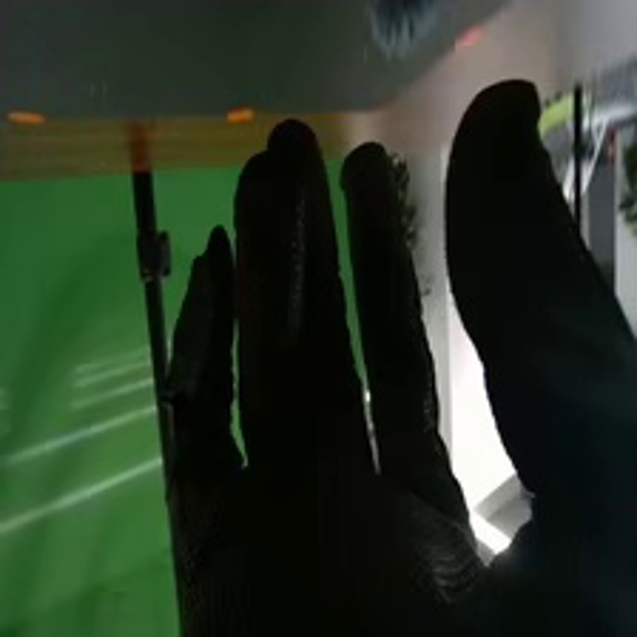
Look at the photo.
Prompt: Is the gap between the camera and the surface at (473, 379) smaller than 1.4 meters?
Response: no

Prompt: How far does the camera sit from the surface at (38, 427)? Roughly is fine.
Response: 1.0 meters

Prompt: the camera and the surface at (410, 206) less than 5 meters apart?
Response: yes

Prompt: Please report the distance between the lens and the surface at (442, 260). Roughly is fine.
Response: 2.4 meters

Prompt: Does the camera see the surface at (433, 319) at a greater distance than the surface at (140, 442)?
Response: yes

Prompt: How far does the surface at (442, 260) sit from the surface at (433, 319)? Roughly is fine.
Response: 0.3 meters

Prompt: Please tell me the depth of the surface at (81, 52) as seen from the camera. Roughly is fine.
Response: 0.2 meters

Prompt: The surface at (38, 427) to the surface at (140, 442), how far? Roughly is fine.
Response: 0.3 meters

